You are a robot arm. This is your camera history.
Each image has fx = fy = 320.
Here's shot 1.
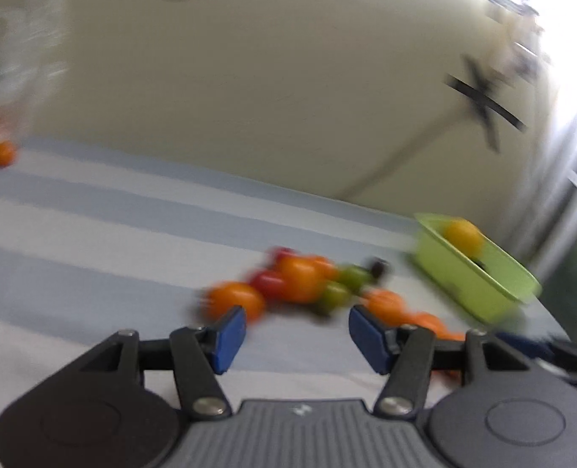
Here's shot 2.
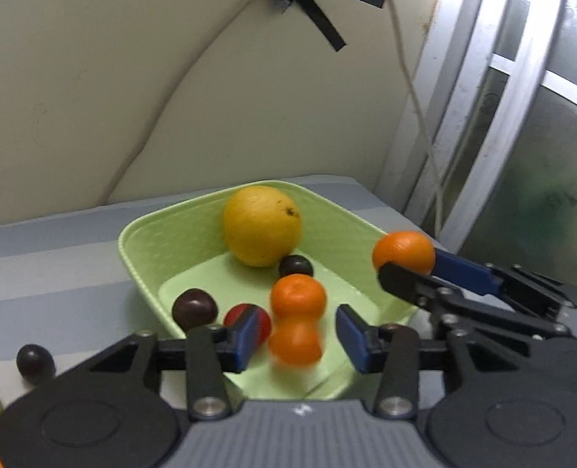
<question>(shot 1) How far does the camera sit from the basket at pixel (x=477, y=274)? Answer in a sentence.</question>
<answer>The basket at pixel (x=477, y=274) is at a depth of 0.30 meters.</answer>
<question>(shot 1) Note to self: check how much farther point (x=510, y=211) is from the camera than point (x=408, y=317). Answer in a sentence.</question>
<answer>Measured from the camera, point (x=510, y=211) sits behind point (x=408, y=317) by 0.38 meters.</answer>
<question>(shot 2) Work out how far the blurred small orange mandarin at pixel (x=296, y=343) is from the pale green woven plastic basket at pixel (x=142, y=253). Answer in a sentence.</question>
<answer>The real-world distance between the blurred small orange mandarin at pixel (x=296, y=343) and the pale green woven plastic basket at pixel (x=142, y=253) is approximately 0.12 meters.</answer>
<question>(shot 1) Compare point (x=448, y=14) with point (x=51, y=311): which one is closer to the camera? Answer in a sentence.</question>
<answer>Between point (x=448, y=14) and point (x=51, y=311), the one that comes first in depth is point (x=51, y=311).</answer>
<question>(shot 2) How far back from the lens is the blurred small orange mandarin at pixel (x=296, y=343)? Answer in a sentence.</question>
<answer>The distance from the camera to the blurred small orange mandarin at pixel (x=296, y=343) is 0.17 meters.</answer>
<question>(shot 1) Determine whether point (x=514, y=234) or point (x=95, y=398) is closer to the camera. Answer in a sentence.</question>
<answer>Comparing point (x=514, y=234) and point (x=95, y=398), the smaller distance from the camera belongs to point (x=95, y=398).</answer>
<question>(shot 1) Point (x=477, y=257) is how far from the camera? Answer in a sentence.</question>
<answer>Along the camera's viewing axis, point (x=477, y=257) is 0.44 meters out.</answer>
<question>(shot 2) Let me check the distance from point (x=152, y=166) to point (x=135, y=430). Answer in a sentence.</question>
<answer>The actual distance between point (x=152, y=166) and point (x=135, y=430) is close to 0.32 meters.</answer>
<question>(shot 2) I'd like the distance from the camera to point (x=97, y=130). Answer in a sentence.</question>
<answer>From the look of it, point (x=97, y=130) is 0.27 meters from the camera.</answer>
